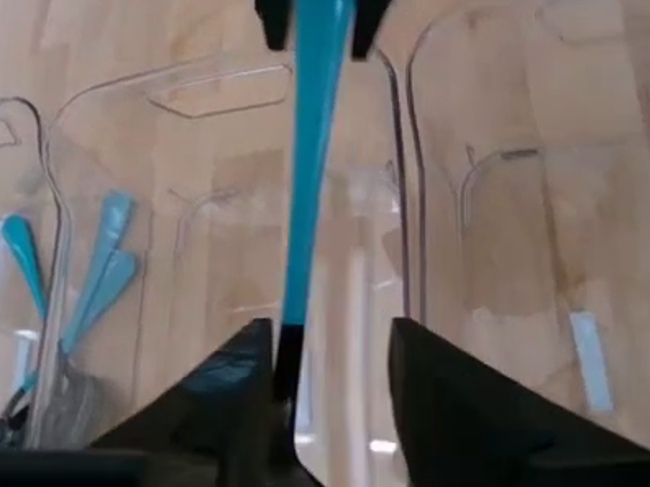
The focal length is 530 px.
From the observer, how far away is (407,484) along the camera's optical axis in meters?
0.255

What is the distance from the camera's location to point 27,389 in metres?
0.335

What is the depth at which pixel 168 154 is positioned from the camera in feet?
1.169

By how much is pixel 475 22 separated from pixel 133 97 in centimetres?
23.6

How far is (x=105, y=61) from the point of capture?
402 mm

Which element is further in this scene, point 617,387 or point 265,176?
point 265,176

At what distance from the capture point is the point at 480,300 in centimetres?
27.0

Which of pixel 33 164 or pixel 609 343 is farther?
pixel 33 164

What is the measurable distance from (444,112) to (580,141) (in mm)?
71

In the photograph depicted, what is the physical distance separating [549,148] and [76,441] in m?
0.317

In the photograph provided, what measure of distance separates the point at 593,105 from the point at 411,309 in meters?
0.138

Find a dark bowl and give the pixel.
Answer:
(299, 481)

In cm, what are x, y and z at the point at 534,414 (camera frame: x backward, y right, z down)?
(-6.8, 2.6, 2.1)

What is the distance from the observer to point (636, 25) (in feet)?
0.943

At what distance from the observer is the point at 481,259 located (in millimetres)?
276

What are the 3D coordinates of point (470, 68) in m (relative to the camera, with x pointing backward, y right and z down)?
(-0.308, 0.081, -0.098)

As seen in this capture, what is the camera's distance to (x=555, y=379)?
0.821 feet

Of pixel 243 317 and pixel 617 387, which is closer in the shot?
pixel 617 387
